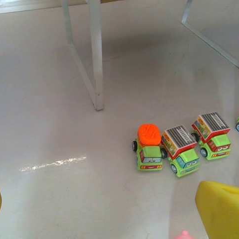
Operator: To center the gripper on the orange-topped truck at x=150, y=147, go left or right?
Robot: right
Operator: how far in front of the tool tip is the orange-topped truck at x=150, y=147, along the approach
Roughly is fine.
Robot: approximately 5 in
